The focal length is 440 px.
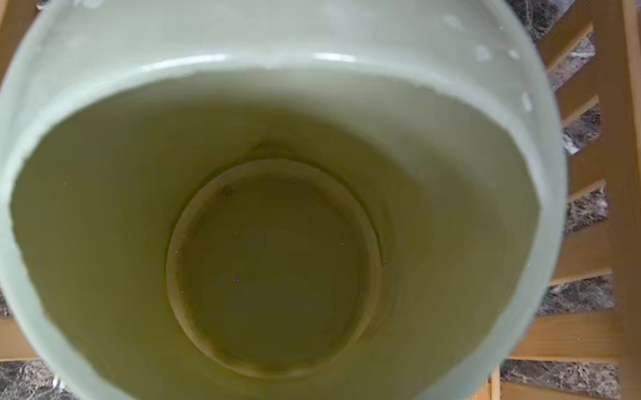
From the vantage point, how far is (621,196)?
0.201 meters

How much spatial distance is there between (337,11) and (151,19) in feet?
0.086

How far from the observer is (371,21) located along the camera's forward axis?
0.063 metres

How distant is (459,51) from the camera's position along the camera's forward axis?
7.1cm

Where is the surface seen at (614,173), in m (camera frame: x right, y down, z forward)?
(0.123, -0.010, 0.207)

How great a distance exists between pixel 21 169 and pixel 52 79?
14 mm

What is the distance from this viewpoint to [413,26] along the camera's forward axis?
67mm

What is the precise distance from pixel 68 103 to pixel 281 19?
33 millimetres

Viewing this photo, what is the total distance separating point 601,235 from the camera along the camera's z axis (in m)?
0.216

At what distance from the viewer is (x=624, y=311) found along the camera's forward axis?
191mm

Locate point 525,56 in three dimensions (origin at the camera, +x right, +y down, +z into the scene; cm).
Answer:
(3.5, -2.3, 8.5)

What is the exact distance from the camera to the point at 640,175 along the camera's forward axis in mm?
191

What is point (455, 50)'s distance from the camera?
0.070 metres

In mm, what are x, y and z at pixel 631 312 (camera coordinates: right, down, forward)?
(118, 41, 187)

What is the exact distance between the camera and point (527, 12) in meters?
0.391

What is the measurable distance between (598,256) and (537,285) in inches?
6.40
